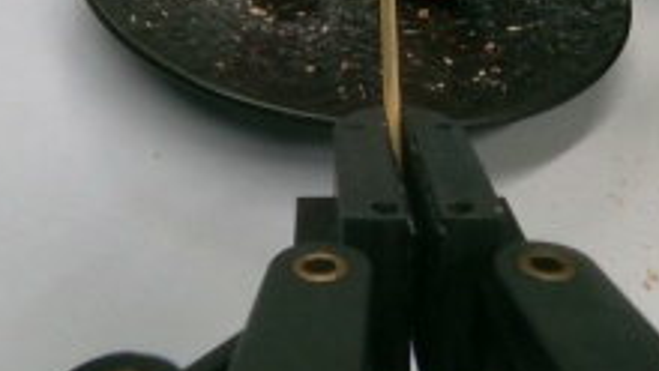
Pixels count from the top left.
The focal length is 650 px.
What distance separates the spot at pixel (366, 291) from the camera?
0.069 m

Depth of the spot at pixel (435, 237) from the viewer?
0.079 m

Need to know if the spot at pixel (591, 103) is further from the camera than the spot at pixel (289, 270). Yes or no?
Yes

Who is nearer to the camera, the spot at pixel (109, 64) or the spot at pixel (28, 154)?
The spot at pixel (28, 154)

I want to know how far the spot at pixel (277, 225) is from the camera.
0.183 m

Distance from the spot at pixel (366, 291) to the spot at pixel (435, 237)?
0.014 m

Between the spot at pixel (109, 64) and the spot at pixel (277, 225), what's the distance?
0.089 m

